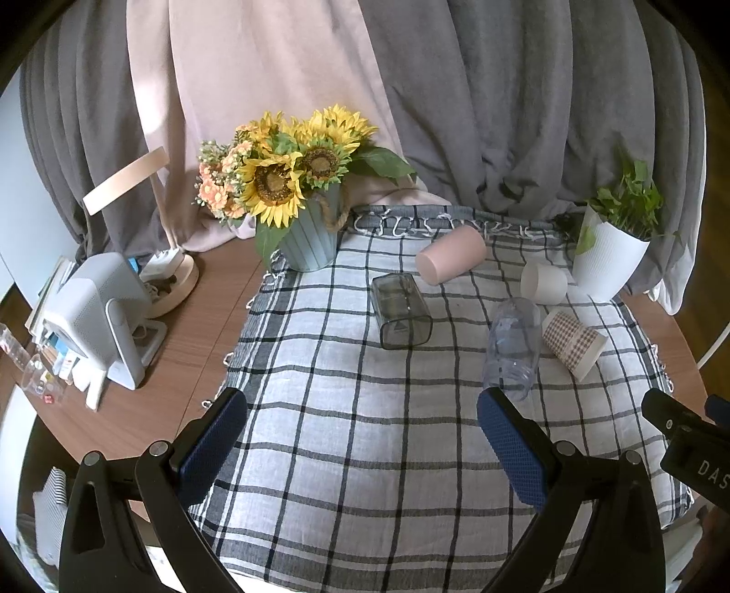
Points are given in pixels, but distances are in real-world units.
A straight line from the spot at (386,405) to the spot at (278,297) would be 25.5 cm long.
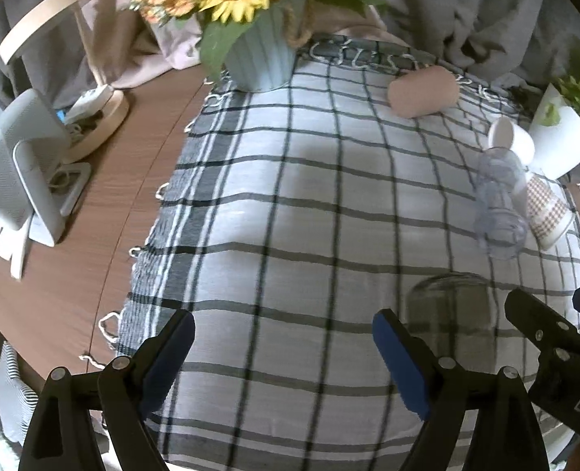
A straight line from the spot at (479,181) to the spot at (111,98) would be 60.3 cm long.
